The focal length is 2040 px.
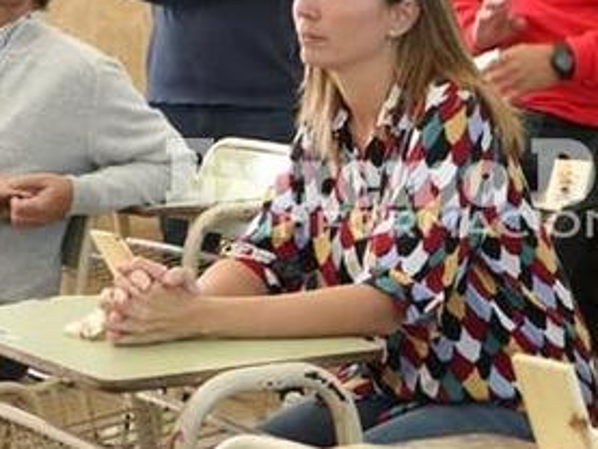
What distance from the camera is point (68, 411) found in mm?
5210

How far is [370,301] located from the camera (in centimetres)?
292

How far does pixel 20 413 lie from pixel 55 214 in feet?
2.71

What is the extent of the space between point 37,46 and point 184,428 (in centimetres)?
164

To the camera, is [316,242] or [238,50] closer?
[316,242]

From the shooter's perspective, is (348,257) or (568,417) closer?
(568,417)

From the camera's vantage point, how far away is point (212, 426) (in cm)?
311

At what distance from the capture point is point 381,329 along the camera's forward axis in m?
2.94

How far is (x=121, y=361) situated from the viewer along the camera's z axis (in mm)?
2792

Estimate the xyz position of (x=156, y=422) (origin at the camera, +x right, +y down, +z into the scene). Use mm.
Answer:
(-238, 332, 3479)

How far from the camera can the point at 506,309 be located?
9.73 feet

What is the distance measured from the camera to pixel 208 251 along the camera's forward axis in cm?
479

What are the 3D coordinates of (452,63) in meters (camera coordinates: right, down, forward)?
(0.23, -0.24, 3.09)

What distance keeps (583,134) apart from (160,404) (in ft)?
5.61

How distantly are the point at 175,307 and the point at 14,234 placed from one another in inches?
44.0

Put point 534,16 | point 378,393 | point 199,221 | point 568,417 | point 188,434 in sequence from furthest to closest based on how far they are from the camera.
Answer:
point 534,16 → point 199,221 → point 378,393 → point 188,434 → point 568,417

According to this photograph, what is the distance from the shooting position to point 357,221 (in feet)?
10.2

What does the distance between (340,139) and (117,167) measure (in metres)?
0.97

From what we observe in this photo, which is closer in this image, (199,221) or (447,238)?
(447,238)

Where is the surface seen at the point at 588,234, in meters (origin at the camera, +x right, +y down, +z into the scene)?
(0.51, 0.02, 3.56)

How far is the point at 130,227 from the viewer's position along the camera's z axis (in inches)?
240

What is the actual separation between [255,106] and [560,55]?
1.25 metres

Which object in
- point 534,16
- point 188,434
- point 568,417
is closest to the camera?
point 568,417
